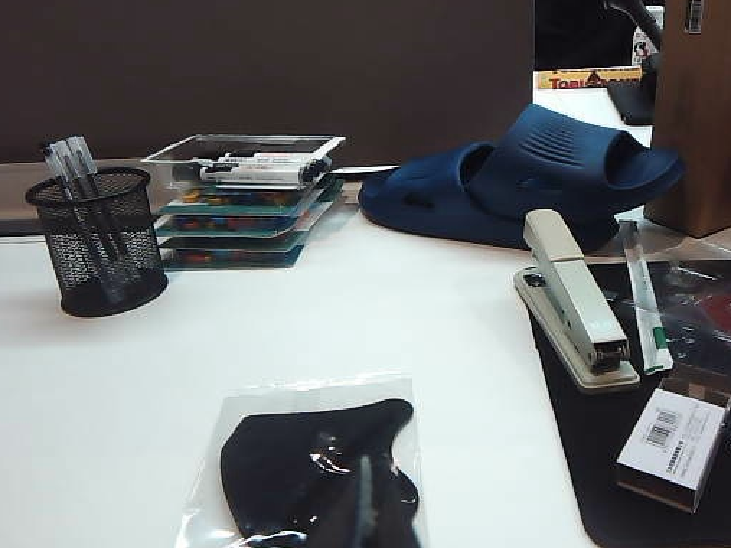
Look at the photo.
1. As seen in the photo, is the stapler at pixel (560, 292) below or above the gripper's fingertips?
Above.
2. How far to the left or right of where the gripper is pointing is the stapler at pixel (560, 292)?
Right 0.089 metres.
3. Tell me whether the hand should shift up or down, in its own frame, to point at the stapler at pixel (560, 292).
Down.
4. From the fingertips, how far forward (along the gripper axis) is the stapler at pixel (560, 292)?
0.293 metres.
